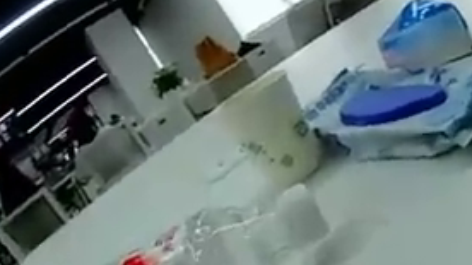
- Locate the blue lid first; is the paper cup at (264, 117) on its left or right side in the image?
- left
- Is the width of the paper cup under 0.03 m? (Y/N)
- N
